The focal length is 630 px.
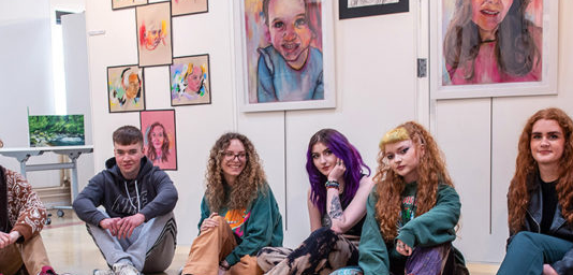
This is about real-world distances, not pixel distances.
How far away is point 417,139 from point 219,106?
2.02 m

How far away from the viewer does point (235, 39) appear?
4.72 metres

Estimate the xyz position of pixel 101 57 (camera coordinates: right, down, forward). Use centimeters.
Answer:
(-157, -68, 531)

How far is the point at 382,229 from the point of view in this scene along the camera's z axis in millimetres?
3113

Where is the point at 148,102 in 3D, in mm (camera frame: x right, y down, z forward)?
(-1129, -285, 5107)

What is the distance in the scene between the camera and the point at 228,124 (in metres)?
4.81

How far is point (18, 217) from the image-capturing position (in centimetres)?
369

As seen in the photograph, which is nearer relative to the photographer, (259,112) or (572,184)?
(572,184)

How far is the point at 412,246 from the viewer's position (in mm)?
2892

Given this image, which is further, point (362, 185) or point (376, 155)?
point (376, 155)

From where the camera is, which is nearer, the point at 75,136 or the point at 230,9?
the point at 230,9

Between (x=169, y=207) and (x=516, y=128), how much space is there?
2.19 meters

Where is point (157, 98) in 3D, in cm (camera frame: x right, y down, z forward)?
(-105, -32, 507)

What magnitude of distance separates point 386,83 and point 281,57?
0.80 meters

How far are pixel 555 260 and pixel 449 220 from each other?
0.48 metres

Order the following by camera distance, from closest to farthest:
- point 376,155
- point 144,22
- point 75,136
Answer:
point 376,155, point 144,22, point 75,136

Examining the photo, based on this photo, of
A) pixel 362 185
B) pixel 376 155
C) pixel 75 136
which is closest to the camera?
pixel 362 185

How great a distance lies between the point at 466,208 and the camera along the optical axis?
4035 mm

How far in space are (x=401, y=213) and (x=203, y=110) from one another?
2199 mm

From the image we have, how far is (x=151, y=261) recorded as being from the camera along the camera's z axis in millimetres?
4097

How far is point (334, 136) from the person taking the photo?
11.9 feet

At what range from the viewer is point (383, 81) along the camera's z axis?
424 centimetres

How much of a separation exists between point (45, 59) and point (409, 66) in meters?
6.67
